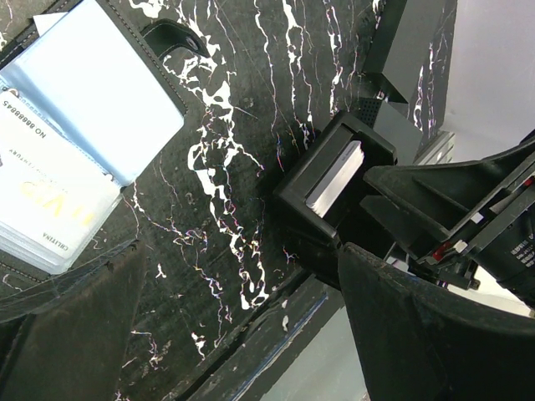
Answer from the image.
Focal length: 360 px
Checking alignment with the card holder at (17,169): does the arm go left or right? I'd say left.
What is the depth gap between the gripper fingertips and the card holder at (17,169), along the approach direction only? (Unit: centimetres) About 5.1 centimetres, forward only.
